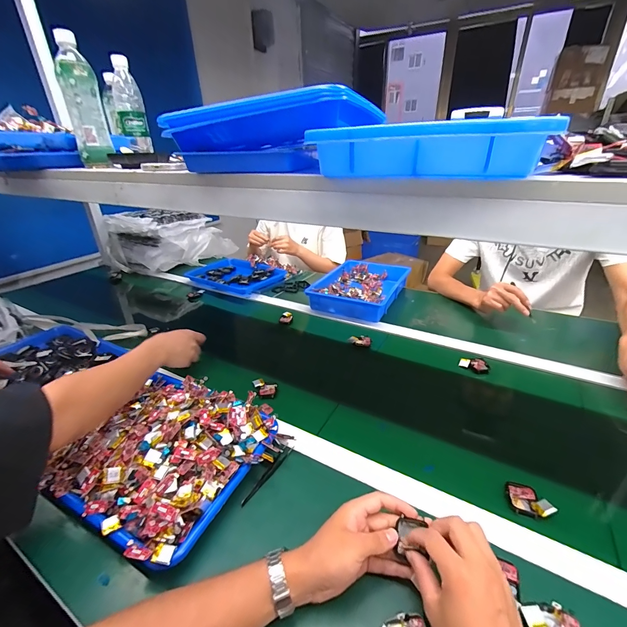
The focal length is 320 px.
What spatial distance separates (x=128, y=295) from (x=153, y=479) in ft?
3.636

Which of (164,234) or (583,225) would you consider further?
(164,234)

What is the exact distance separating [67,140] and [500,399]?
1.382 meters

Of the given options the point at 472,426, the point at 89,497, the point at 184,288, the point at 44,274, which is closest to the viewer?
the point at 89,497

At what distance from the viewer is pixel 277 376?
1373 millimetres

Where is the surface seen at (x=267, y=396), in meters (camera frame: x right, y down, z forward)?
(-0.091, 0.164, 0.634)

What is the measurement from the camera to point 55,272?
5.410 feet

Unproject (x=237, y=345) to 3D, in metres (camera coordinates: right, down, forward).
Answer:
(-0.506, 0.211, 2.145)

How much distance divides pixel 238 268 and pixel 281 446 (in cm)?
82.1

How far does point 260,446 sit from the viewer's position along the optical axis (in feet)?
1.629

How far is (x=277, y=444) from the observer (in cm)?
51.0

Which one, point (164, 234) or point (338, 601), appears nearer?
point (338, 601)

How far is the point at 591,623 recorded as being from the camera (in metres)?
0.334

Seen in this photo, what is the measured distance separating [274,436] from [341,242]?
957 millimetres

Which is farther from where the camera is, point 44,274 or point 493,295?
point 44,274

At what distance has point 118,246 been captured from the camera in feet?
4.128

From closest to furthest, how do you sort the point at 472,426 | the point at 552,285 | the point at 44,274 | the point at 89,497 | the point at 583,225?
the point at 583,225, the point at 89,497, the point at 552,285, the point at 472,426, the point at 44,274

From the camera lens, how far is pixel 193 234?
1.294 meters

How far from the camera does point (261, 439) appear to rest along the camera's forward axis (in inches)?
19.76

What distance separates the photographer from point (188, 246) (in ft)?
4.225

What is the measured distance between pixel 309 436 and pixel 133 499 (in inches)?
10.52

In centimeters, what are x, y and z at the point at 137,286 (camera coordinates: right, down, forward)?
(-70.6, -10.7, 128.5)

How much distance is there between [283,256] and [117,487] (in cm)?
107.9
